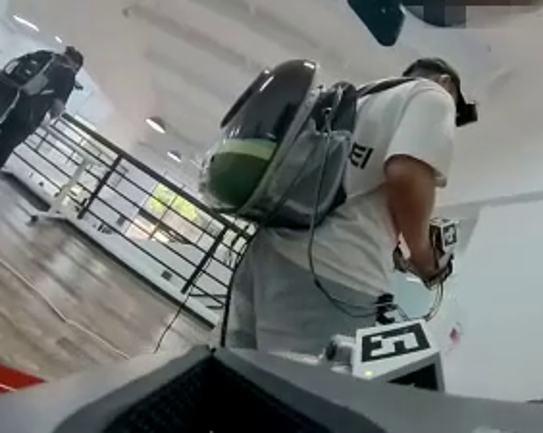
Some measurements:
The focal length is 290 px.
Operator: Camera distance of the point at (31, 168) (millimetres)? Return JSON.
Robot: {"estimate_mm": 2677}
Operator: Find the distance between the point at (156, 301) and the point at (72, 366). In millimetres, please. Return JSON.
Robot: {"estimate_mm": 1558}
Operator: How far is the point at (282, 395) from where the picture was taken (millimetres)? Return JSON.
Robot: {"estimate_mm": 77}
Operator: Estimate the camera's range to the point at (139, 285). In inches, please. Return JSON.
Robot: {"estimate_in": 100.0}
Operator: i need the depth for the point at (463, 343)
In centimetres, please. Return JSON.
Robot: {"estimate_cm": 172.5}
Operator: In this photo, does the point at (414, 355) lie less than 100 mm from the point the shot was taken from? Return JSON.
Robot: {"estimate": false}
